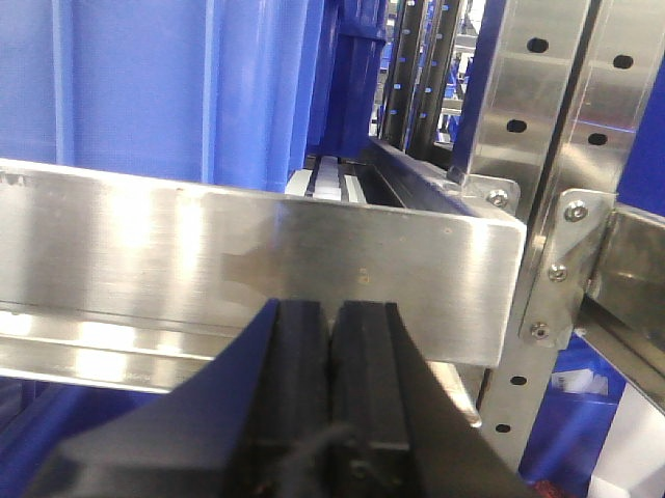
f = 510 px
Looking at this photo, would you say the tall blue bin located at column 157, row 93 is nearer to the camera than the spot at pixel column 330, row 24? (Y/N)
Y
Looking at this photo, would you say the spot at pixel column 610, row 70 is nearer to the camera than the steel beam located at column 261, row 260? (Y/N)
N
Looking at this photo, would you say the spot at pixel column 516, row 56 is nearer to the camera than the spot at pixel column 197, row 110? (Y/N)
N
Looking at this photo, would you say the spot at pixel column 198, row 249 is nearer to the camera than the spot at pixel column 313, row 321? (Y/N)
N
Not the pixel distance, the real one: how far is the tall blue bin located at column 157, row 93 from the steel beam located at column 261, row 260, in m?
Estimated: 0.086 m.
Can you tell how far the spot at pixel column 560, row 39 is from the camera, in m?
It's 0.302 m away.
